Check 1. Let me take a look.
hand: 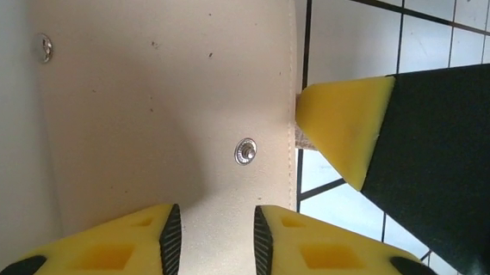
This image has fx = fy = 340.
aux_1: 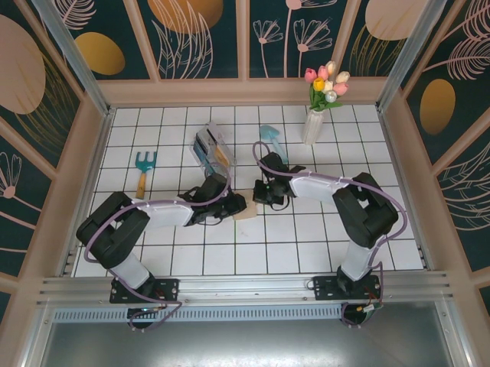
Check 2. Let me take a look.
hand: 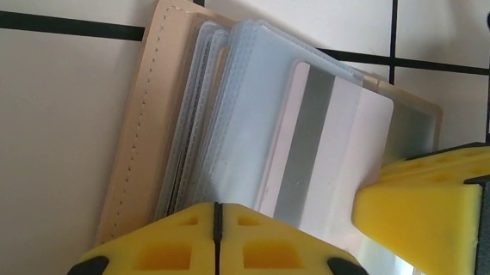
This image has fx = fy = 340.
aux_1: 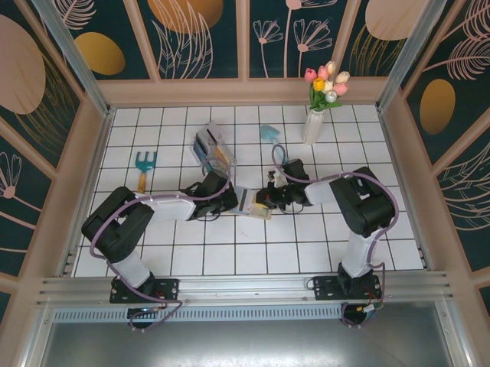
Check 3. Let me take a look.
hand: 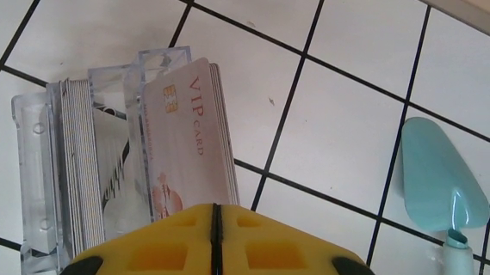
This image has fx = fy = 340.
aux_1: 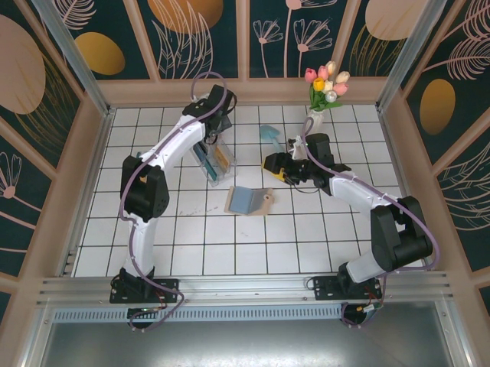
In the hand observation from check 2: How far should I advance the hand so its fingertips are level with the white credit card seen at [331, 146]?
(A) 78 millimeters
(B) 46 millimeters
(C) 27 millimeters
(C) 27 millimeters
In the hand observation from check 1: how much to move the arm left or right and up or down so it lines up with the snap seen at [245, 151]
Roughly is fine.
10 millimeters right, 3 millimeters up.
